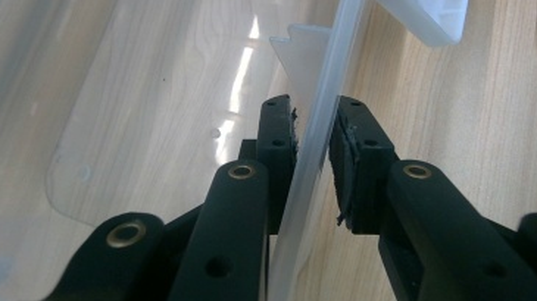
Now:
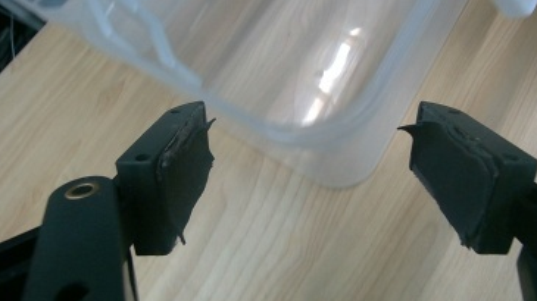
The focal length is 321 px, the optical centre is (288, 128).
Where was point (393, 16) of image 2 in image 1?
[313, 21]
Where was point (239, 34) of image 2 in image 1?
[119, 81]
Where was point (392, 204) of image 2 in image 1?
[372, 279]
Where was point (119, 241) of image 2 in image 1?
on the gripper
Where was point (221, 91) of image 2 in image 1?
[117, 170]
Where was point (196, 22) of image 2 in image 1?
[55, 73]
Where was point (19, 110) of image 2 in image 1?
out of view
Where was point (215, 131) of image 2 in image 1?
hidden
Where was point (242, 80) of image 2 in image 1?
[140, 147]
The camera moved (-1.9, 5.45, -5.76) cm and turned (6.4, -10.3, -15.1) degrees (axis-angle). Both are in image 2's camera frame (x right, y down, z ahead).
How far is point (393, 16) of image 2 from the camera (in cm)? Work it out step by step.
In image 1: (313, 21)
Lens distortion: small
Corrected for the turn = (313, 21) rotated by (-6.4, 10.3, 15.1) degrees = (393, 74)
Parallax in y = 74 - 16 = 58 px
Pixels from centre = 74 - 128 = -54 px
Depth = (focal length × move down - pixels from centre × move ahead) / parallax = (321 × 5.45 - (-54) × (-5.76)) / 58 = (1749.45 - 311.04) / 58 = 1438.41 / 58 = 24.8 cm
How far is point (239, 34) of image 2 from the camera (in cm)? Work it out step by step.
In image 1: (119, 81)
Lens distortion: small
Corrected for the turn = (119, 81) rotated by (-6.4, 10.3, 15.1) degrees = (200, 87)
Parallax in y = 87 - 34 = 53 px
Pixels from centre = 87 - 128 = -41 px
Depth = (focal length × move down - pixels from centre × move ahead) / parallax = (321 × 5.45 - (-41) × (-5.76)) / 53 = (1749.45 - 236.16) / 53 = 1513.29 / 53 = 28.6 cm
